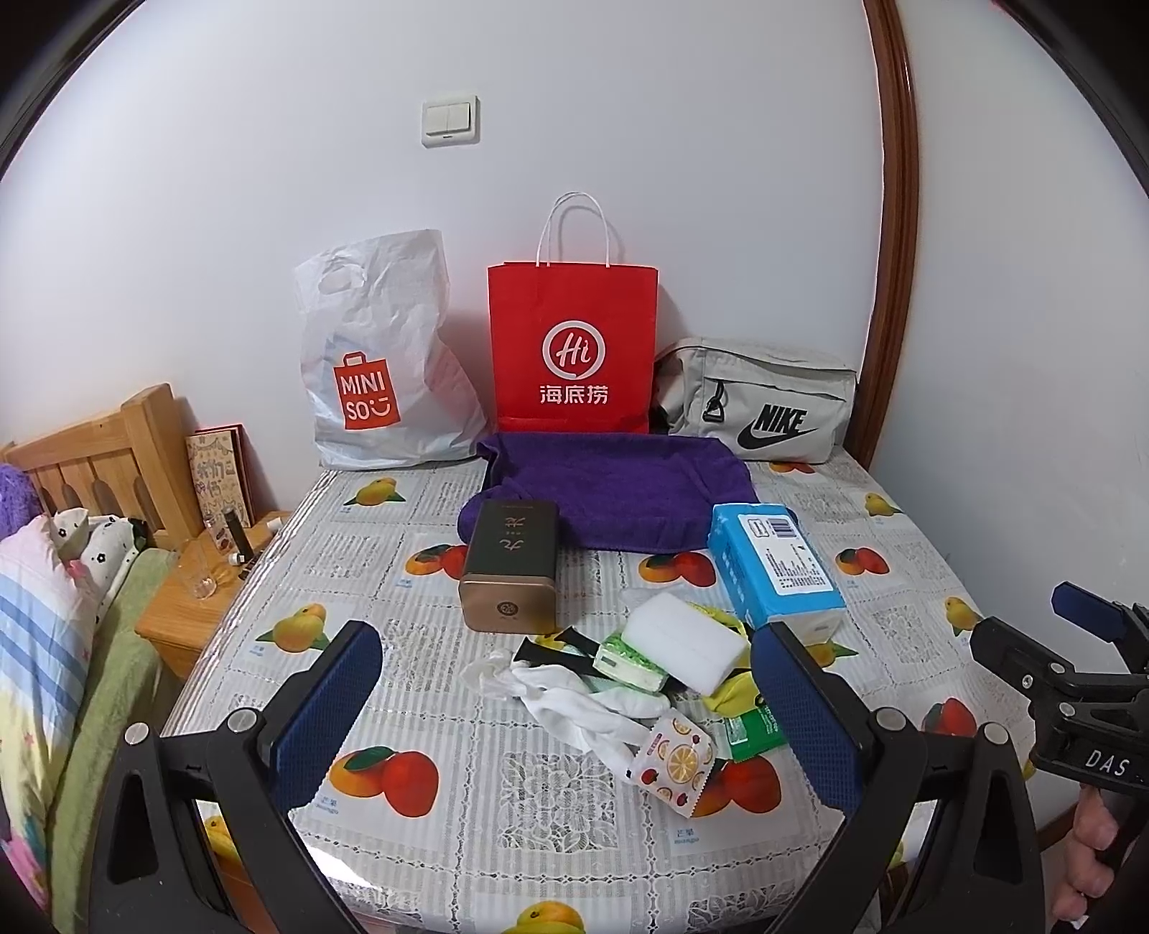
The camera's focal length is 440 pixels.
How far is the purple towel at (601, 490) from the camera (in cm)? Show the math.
Physical size ≈ 34.5 cm
Opposite edges: (483, 483), (759, 501)
Apparent size = √((759 − 483)² + (501 − 483)²) = 277 px
Depth = focal length × physical size ÷ apparent size = 440 × 34.5 ÷ 277 = 54.8 cm
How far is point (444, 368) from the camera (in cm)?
55.2
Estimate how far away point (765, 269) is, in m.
0.638
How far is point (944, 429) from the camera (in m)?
0.562
